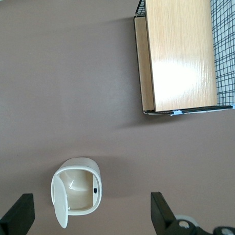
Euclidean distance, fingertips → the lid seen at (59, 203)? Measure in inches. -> 15.9
